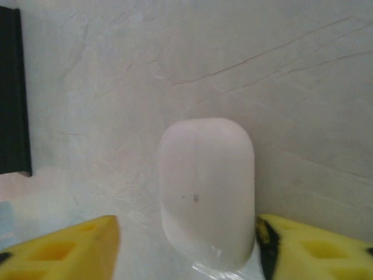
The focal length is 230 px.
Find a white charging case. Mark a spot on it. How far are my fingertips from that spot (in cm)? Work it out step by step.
Where the fingertips would meet: pixel (187, 227), depth ≈ 9.3 cm
White charging case: pixel (207, 192), depth ≈ 8.9 cm
Ahead = object depth − fingertip depth = 8.9 − 9.3 = -0.4 cm
Right of the fingertips ≈ 0.8 cm
Down from the fingertips ≈ -1.5 cm
Total distance = √(ahead² + right² + down²) = √((-0.4)² + 0.8² + (-1.5)²) = 1.7 cm
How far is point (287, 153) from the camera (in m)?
0.09
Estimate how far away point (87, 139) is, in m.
0.17
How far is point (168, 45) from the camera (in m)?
0.12
